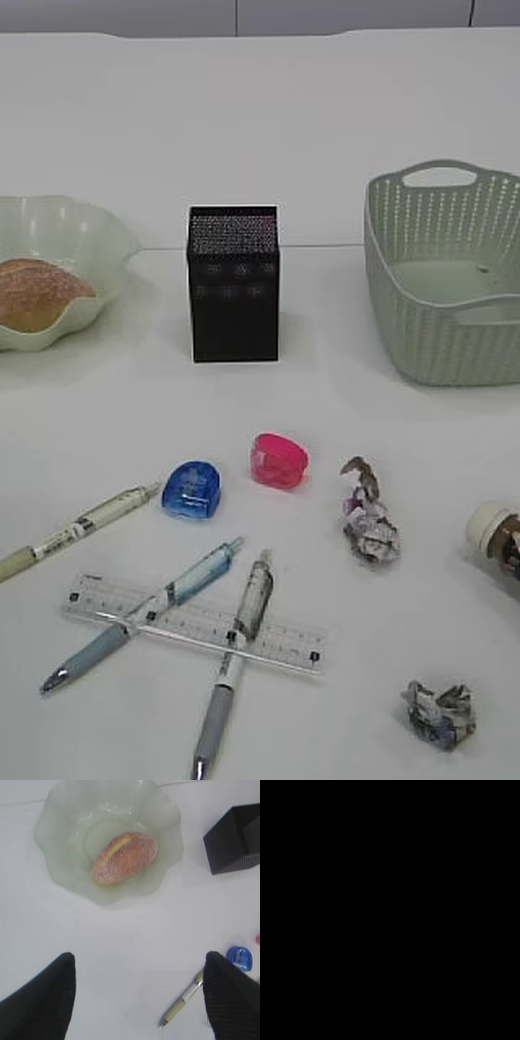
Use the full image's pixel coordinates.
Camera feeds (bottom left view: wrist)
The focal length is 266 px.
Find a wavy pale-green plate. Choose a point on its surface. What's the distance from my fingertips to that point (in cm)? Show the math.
Where the fingertips would meet: pixel (139, 971), depth ≈ 12.0 cm
Wavy pale-green plate: pixel (64, 831), depth ≈ 41.8 cm
Forward = object depth − fingertip depth = 41.8 − 12.0 = 29.8 cm
Right of the fingertips ≈ -11.2 cm
Down from the fingertips ≈ -14.1 cm
Total distance = √(forward² + right² + down²) = √(29.8² + (-11.2)² + (-14.1)²) = 34.8 cm
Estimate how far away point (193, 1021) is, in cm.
41.3
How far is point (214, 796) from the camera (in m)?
0.475
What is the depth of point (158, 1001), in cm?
41.2
